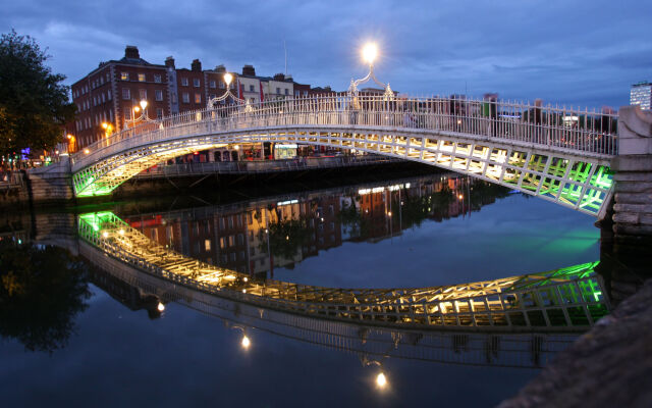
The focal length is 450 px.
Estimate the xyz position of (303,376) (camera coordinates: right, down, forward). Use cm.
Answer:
(-27, 202, 533)

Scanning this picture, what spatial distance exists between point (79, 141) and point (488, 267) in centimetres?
4943

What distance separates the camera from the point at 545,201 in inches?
802

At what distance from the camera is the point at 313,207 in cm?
2141

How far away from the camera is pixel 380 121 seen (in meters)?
12.7

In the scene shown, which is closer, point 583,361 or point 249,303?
point 583,361

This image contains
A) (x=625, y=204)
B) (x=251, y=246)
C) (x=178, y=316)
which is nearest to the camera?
(x=178, y=316)

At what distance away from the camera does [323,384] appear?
5.14 m

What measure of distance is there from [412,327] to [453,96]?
7195mm

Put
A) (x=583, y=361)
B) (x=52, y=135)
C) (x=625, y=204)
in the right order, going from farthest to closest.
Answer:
(x=52, y=135) > (x=625, y=204) > (x=583, y=361)

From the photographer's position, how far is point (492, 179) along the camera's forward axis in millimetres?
11484

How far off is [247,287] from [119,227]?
11.1 metres

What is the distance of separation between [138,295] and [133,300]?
27cm

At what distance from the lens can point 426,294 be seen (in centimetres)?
817

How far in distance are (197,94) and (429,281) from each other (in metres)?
40.7

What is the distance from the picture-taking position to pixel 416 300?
7.82 meters

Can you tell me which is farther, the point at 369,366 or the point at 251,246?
the point at 251,246

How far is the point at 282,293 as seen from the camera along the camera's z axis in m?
8.68

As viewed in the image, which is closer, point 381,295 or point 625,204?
point 381,295

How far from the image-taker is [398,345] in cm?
596

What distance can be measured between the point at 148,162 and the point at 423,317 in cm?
2068

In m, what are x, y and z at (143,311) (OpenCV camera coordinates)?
(-3.31, 1.95, 8.24)

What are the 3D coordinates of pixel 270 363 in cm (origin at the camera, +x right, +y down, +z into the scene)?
(-70, 201, 575)
